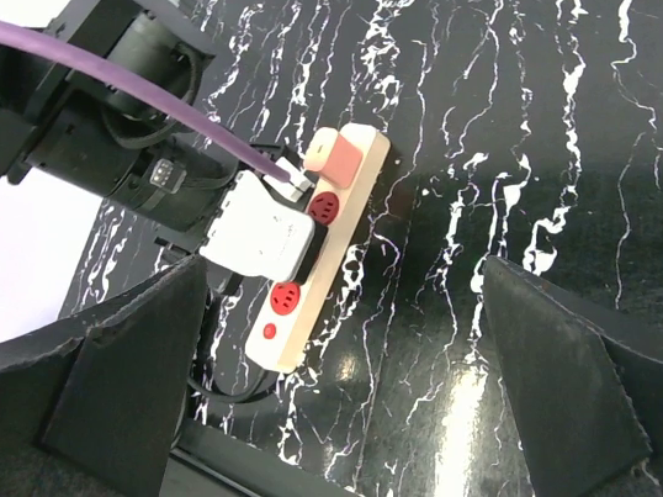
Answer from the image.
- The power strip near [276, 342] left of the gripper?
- Yes
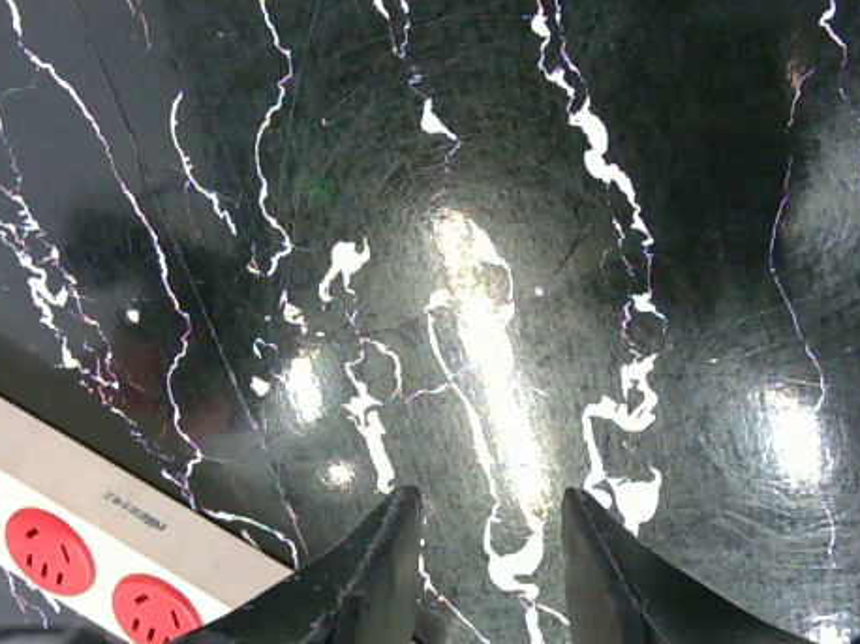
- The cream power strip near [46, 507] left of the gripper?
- Yes
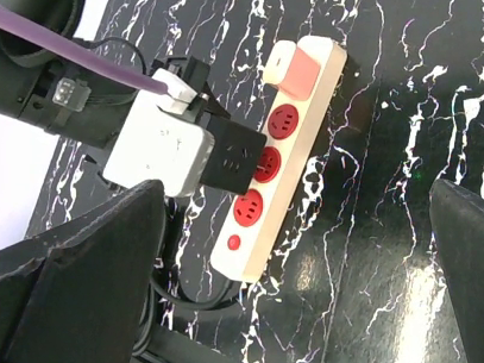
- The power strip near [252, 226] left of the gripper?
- Yes
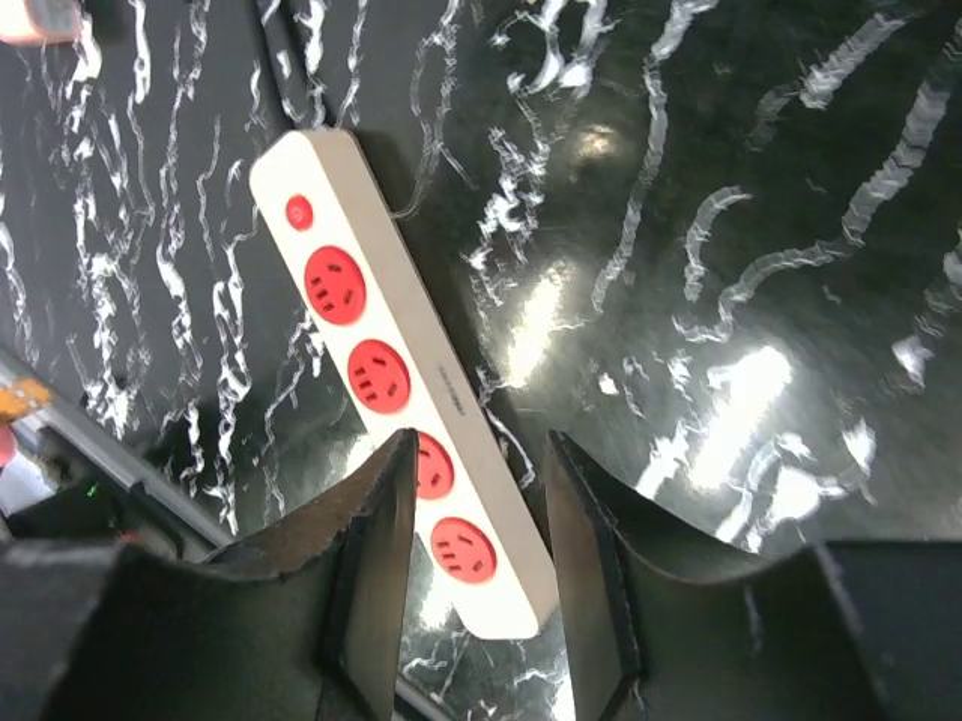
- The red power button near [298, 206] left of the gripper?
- Yes
